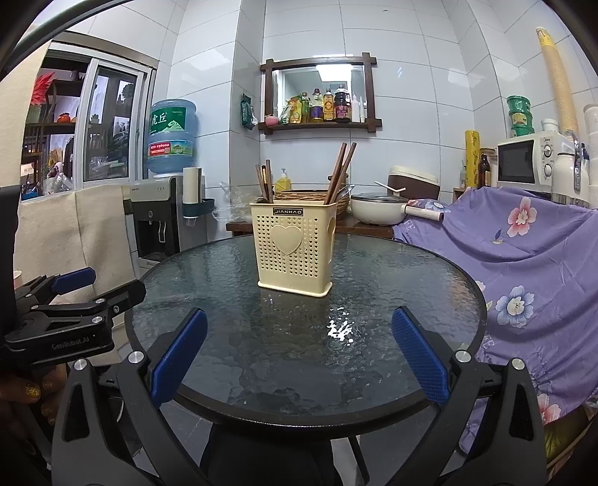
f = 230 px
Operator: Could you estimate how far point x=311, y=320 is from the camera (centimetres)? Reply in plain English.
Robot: In camera coordinates, point x=311, y=320 has a depth of 31.9 cm.
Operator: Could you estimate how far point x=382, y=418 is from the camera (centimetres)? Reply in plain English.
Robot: In camera coordinates, point x=382, y=418 has a depth of 15.1 cm.
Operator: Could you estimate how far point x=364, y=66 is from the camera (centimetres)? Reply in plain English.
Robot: In camera coordinates, point x=364, y=66 has a depth of 111.8 cm.
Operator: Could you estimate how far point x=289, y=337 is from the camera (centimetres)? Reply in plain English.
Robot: In camera coordinates, point x=289, y=337 has a depth of 28.1 cm.
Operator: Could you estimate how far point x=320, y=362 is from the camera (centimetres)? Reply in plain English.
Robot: In camera coordinates, point x=320, y=362 has a depth of 23.5 cm.
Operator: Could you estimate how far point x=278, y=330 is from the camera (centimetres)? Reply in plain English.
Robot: In camera coordinates, point x=278, y=330 has a depth of 29.7 cm.
